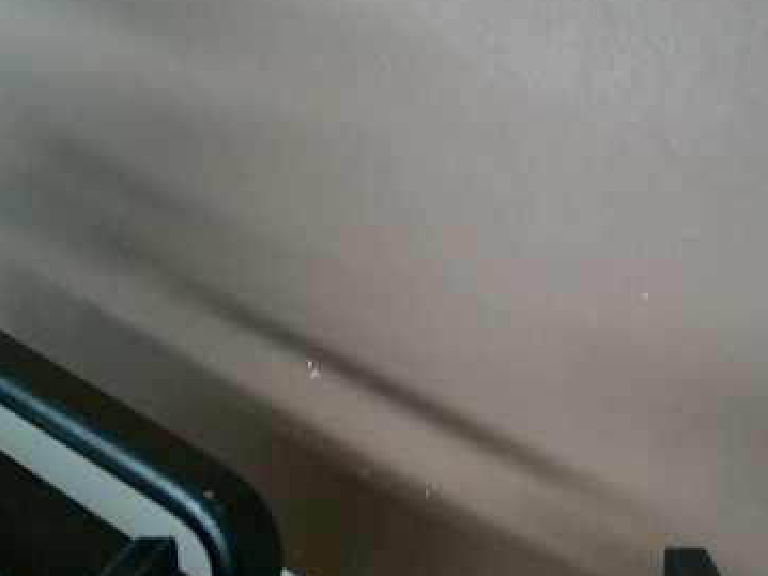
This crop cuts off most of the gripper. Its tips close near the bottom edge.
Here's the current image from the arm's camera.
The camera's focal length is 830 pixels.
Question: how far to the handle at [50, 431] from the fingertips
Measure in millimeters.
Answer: ~74 millimeters

